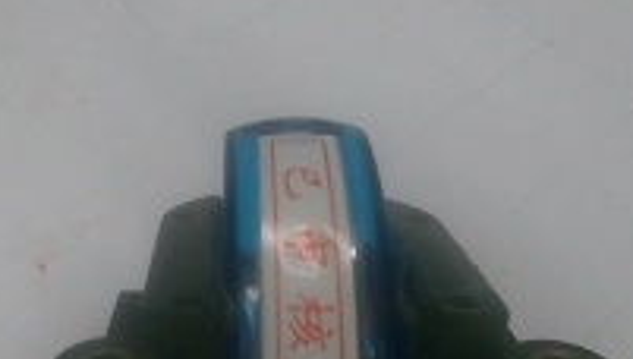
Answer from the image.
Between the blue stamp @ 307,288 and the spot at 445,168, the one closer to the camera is the blue stamp @ 307,288.
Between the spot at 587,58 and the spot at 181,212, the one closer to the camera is the spot at 181,212.
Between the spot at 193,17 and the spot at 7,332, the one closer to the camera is the spot at 7,332.
